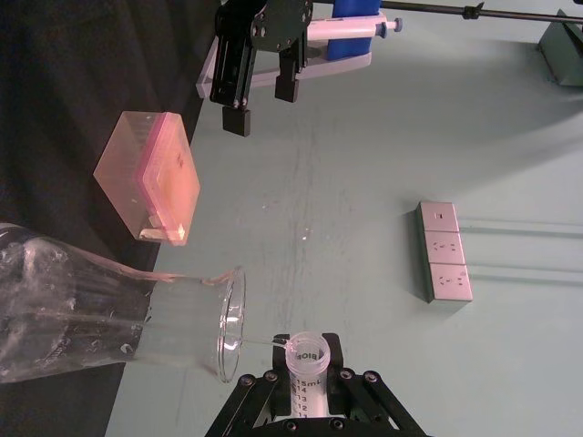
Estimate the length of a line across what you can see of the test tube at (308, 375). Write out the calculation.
Real size: about 1.4 cm
Endpoints: (290, 375), (326, 375)
Apparent size = 326 - 290 = 36 px
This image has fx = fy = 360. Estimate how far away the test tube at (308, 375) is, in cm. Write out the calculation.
Distance from the camera = focal length * real size / apparent size = 360 * 1.4 / 36 = 14.0 cm
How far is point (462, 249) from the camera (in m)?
0.84
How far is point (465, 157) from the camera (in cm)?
103.6
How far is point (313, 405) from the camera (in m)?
0.13
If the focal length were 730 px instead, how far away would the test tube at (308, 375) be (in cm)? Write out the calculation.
Distance from the camera = focal length * real size / apparent size = 730 * 1.4 / 36 = 28.4 cm
